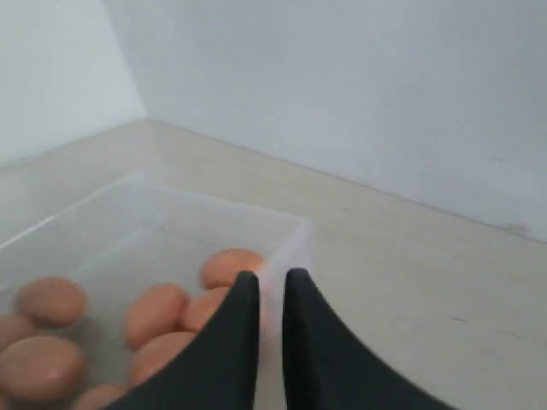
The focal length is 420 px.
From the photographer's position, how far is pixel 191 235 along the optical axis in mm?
447

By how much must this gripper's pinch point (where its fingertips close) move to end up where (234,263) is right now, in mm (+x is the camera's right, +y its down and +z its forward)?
(-29, 27, 208)

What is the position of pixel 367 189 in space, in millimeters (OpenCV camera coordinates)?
(115, 1, 504)

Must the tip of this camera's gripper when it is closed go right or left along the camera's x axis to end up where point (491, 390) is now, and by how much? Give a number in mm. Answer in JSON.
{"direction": "right", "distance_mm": 131}

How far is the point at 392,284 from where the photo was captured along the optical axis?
0.348 metres

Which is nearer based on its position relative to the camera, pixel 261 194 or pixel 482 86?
pixel 482 86

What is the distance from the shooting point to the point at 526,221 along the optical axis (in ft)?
1.196

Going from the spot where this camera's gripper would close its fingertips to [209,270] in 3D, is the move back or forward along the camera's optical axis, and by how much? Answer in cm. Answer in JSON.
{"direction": "forward", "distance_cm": 20.5}

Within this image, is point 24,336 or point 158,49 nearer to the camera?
point 24,336

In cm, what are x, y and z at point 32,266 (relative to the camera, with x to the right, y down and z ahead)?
(-22.0, 7.3, 39.2)

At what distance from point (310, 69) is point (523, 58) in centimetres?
23.0

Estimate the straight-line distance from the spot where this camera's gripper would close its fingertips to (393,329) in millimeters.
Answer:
217

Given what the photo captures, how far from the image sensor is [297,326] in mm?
88

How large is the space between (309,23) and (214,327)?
427mm

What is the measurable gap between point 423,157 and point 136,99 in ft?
2.483

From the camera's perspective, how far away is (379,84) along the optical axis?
422mm

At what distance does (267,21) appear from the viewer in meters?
0.509

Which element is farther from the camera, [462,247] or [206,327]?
[462,247]

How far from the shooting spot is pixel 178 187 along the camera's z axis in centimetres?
60.5

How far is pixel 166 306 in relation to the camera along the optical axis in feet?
0.983

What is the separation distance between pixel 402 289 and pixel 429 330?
0.045 meters

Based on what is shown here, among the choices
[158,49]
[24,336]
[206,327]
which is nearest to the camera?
[206,327]

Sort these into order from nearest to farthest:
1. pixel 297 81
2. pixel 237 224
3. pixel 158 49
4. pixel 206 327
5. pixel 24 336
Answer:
pixel 206 327
pixel 24 336
pixel 237 224
pixel 297 81
pixel 158 49

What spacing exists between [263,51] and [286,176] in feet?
0.545

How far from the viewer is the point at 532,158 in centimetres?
33.7

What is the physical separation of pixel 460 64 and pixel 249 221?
22.0 centimetres

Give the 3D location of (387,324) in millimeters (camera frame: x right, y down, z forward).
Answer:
(85, 100, 310)
